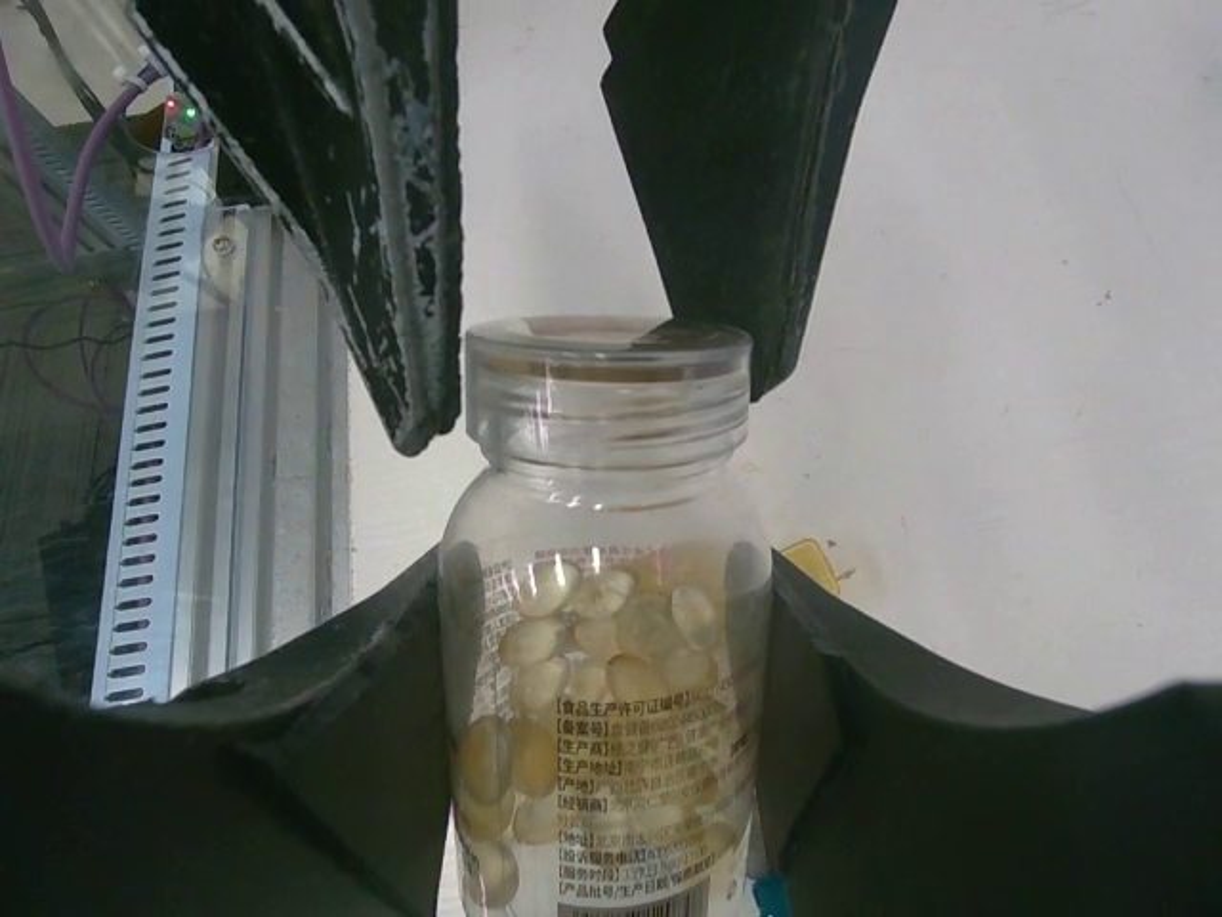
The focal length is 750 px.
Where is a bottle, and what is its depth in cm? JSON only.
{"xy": [608, 562], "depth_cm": 9.3}
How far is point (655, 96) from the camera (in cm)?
11.9
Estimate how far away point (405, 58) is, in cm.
6.8
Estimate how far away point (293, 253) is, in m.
0.44
